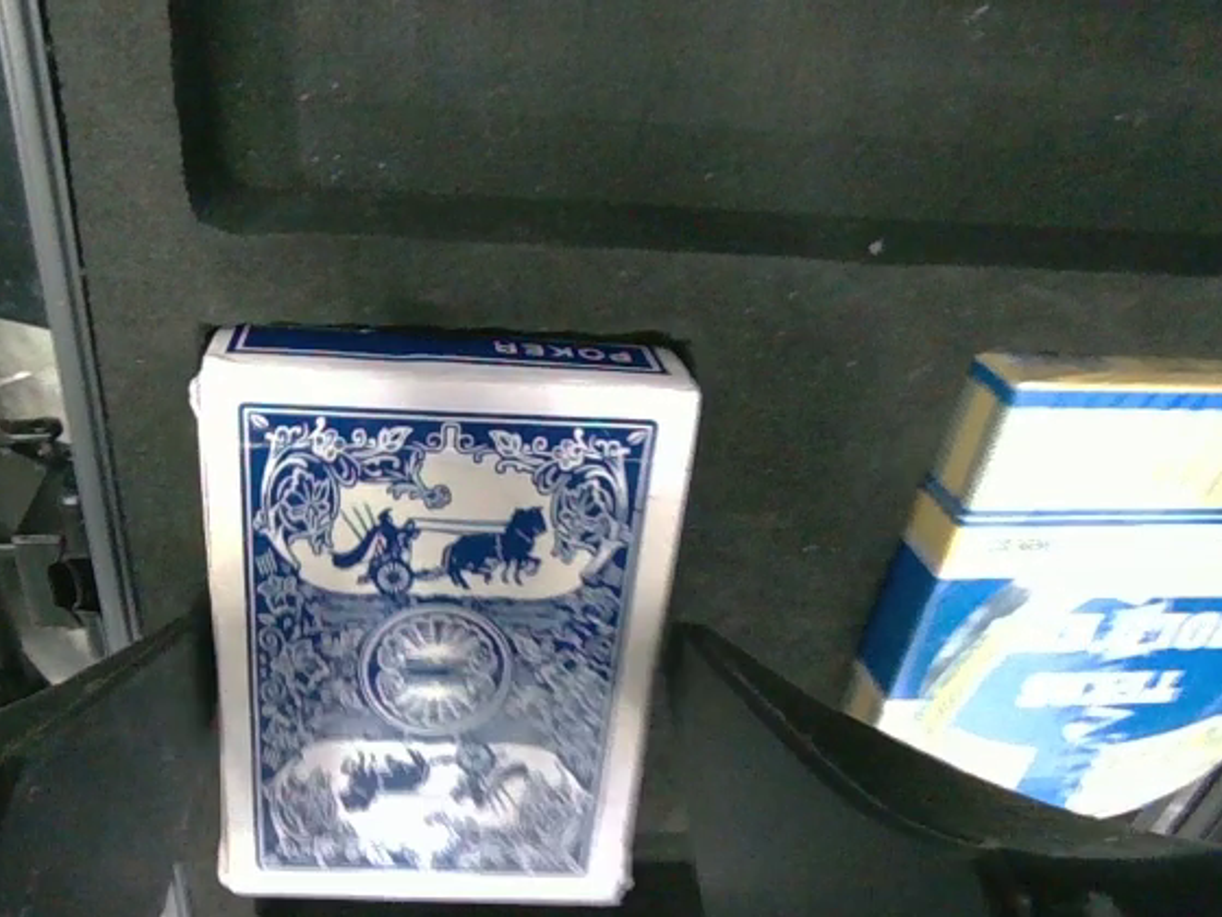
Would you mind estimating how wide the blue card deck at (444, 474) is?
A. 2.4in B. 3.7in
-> A. 2.4in
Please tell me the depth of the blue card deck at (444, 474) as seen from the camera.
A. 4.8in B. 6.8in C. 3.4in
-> A. 4.8in
